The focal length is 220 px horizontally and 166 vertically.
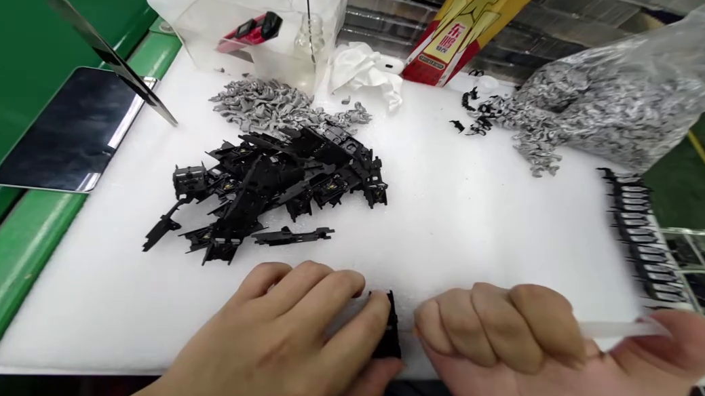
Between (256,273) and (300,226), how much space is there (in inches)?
2.31

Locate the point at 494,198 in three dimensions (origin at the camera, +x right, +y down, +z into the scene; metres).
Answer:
(0.148, 0.000, 0.248)

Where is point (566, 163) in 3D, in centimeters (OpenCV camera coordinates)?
(25.6, -5.7, 29.1)

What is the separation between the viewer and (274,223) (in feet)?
0.58

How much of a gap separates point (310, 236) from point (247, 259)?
0.06 m

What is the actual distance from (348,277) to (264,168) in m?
0.11

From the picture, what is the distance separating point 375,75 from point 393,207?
0.605ft

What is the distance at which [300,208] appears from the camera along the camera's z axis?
174 mm

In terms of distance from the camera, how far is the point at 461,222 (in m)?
0.23

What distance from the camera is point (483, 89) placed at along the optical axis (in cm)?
32.8

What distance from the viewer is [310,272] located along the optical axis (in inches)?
5.30

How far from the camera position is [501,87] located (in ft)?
1.12

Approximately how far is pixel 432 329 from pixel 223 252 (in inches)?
6.07

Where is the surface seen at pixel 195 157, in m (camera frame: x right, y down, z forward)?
(-0.137, -0.047, 0.172)

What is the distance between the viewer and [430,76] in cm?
26.6

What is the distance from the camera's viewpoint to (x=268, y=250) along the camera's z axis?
0.551 feet

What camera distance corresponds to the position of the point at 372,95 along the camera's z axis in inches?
9.55

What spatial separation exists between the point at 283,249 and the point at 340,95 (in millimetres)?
219
